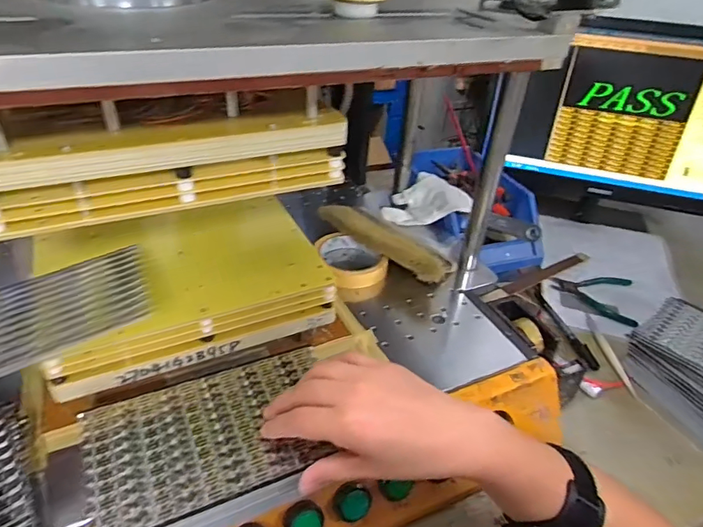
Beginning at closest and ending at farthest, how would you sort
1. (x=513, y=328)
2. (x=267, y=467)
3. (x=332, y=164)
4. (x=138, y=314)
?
(x=138, y=314), (x=267, y=467), (x=332, y=164), (x=513, y=328)

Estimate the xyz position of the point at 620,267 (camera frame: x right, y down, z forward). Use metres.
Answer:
(0.427, 0.006, 0.779)

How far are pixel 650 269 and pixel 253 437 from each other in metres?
0.680

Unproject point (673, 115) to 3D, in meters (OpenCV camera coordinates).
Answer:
(0.502, -0.231, 0.764)

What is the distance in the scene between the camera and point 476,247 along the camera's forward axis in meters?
0.615

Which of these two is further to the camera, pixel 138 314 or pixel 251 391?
pixel 251 391

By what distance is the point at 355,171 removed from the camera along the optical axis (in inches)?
30.90

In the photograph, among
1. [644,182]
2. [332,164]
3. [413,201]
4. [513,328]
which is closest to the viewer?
[332,164]

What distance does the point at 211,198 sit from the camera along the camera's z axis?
355 millimetres

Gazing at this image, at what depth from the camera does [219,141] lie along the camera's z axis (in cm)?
33.9

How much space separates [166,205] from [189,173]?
28 mm

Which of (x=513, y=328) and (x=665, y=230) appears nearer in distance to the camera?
(x=513, y=328)

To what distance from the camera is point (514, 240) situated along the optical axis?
72.2cm

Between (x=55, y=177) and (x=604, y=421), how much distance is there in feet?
1.920

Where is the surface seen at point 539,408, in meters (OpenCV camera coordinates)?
(0.189, 0.145, 0.491)

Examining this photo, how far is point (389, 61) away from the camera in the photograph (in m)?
0.323

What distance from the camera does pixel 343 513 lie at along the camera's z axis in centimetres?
40.3

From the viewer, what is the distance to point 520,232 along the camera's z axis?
71.6cm

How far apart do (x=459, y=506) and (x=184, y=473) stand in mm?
259

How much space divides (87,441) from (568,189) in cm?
81.5

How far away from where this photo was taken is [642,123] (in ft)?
2.476

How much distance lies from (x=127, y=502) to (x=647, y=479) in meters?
0.522

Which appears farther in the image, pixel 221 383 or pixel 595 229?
pixel 595 229
